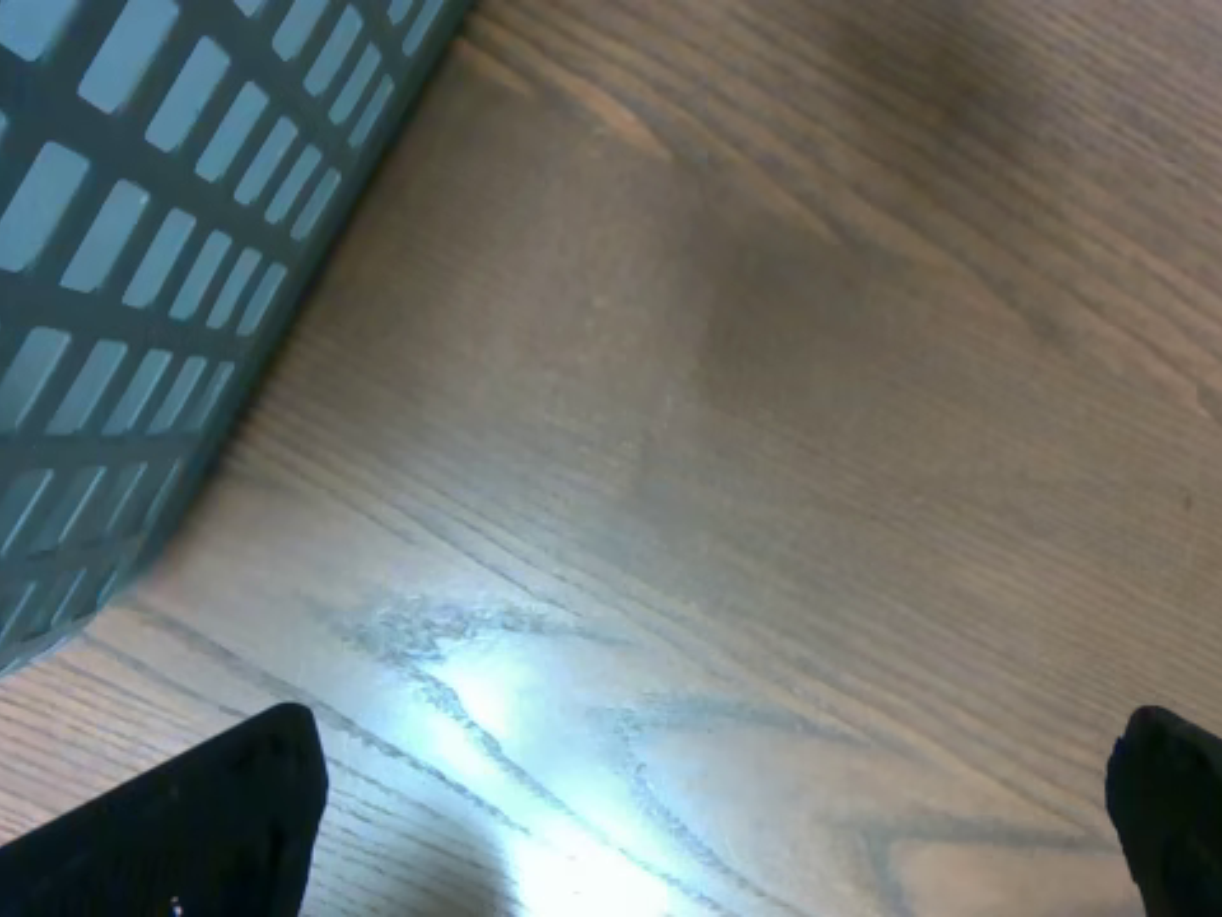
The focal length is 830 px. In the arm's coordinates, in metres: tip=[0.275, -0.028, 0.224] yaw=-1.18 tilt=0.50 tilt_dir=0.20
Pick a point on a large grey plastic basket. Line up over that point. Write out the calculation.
Large grey plastic basket: pixel (138, 138)
Spot straight below the gripper: (650, 564)
Offset right in the image ≈ -0.115 m
Offset up in the image ≈ 0.105 m
Image right, in the arm's axes = (cos(yaw), sin(yaw)) = (cos(-1.18), sin(-1.18)) = (0.381, -0.925)
Image up, in the arm's axes = (-sin(yaw), cos(yaw)) = (0.925, 0.381)
Move = offset right × image right + offset up × image up = -0.115 × (0.381, -0.925) + 0.105 × (0.925, 0.381) = (0.053, 0.146) m
Target = tip + move = (0.275, -0.028) + (0.053, 0.146) = (0.328, 0.118) m
Length of the move = √(0.053² + 0.146²) = 0.155 m
Lined up already (within 0.02 m)? 0.155 ≥ 0.02, so no
